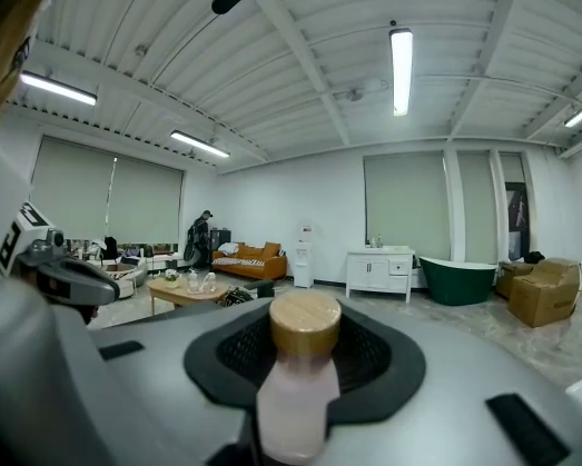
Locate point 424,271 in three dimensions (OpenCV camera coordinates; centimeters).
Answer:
(200.3, 63.4, 208.1)

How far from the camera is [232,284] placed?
3.21 metres

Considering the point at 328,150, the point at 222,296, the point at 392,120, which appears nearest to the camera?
the point at 222,296

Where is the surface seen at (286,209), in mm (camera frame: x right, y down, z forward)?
(-102, -516, 3686)

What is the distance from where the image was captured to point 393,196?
2.68 metres

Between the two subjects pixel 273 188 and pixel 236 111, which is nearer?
pixel 236 111

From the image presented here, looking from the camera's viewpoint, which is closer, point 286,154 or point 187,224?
point 286,154

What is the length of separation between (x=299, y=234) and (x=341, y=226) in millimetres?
887

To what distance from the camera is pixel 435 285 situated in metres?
1.89

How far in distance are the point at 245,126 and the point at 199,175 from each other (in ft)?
8.01

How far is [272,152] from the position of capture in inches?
144.26

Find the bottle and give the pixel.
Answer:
(296,392)

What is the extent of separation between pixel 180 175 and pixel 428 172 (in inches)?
227.10

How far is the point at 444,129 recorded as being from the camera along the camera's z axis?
185.5 centimetres

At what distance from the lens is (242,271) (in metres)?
3.44

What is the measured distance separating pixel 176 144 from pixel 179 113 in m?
1.57

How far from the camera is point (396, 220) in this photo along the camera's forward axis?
104.94 inches

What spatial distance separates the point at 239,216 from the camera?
4403 mm
